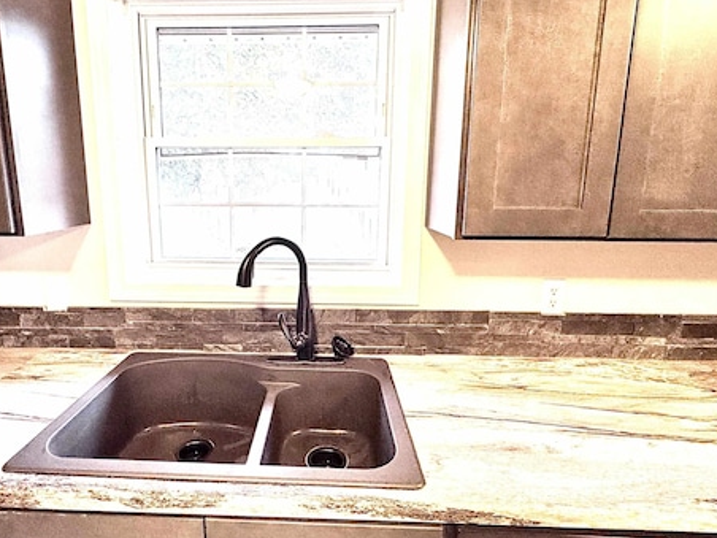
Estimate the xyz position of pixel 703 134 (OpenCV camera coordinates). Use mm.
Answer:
(803, -323, 1135)

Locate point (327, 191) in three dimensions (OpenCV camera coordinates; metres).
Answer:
(-0.12, -0.28, 1.54)

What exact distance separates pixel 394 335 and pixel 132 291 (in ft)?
2.95

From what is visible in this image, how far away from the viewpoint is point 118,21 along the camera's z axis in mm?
1262

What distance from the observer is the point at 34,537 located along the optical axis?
83cm

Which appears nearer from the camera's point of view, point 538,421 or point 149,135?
point 538,421

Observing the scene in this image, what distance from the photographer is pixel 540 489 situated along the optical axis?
0.91 meters

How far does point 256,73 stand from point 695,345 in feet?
5.54

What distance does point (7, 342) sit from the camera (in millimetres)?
1395

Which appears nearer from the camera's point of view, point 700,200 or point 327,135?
point 700,200

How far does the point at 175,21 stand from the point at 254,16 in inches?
10.3

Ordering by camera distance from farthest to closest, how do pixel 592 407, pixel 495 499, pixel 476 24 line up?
pixel 592 407
pixel 476 24
pixel 495 499

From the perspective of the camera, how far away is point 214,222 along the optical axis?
5.05 ft

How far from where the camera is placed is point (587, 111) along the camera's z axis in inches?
43.6

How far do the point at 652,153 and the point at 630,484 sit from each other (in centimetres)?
74

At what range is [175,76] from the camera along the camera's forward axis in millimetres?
1424

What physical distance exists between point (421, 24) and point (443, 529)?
129cm

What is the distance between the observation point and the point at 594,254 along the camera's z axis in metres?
1.51

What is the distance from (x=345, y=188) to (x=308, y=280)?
0.36 metres

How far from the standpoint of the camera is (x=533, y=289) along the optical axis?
1.52 meters

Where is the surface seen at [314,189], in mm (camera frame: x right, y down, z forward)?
(-162, -284, 1539)

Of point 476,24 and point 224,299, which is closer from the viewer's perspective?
point 476,24

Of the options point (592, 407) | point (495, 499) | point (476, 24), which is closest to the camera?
point (495, 499)
